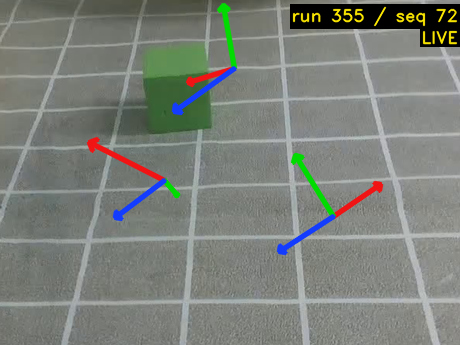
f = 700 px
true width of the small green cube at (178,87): 3.4 centimeters
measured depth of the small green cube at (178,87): 37.3 centimeters
